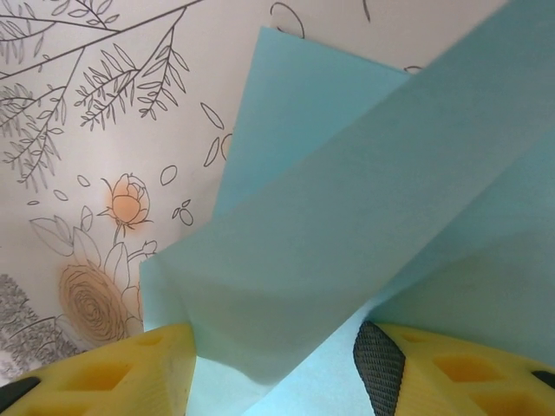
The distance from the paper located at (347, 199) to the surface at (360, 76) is 3 centimetres.
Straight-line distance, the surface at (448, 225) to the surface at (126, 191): 10 centimetres.
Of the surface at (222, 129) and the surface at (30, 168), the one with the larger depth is the surface at (30, 168).
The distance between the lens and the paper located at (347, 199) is 8 centimetres.
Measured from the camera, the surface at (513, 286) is 7 centimetres away.
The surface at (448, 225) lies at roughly 8 centimetres from the camera.
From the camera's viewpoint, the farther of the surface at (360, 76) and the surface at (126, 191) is the surface at (126, 191).
